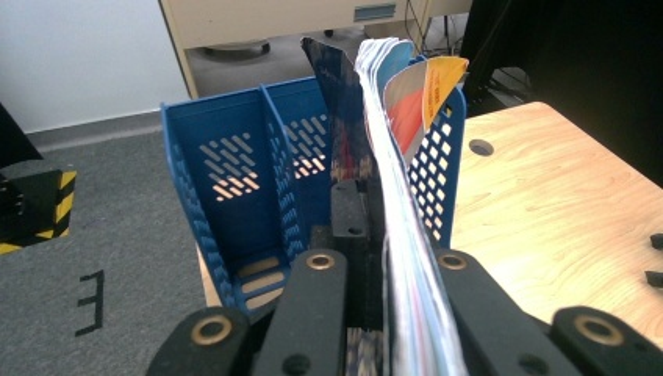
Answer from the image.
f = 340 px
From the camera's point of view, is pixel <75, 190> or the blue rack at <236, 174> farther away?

pixel <75, 190>

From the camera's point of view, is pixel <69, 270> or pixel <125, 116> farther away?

pixel <125, 116>

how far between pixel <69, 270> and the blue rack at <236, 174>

about 109 centimeters

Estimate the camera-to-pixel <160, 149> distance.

about 148 centimeters

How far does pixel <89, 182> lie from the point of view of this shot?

about 134 centimeters

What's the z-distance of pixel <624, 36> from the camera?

about 126 centimeters

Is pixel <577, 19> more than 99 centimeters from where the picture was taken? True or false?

true

